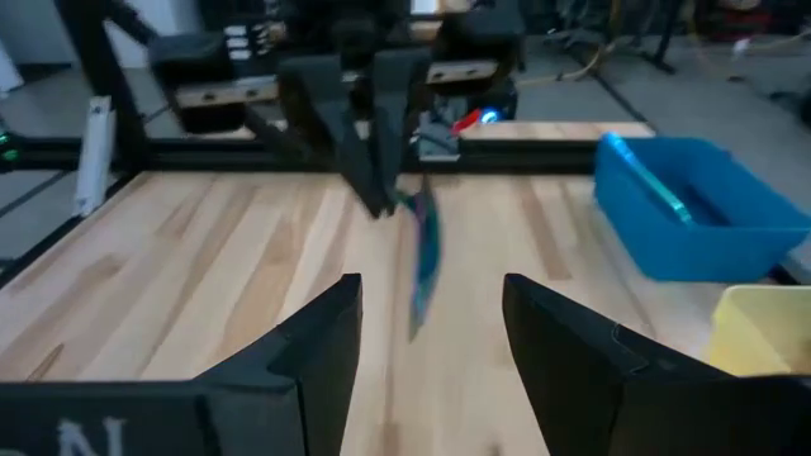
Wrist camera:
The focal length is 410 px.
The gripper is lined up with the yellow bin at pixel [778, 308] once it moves 0.252 m right and 0.099 m down.
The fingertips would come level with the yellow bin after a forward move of 0.150 m.
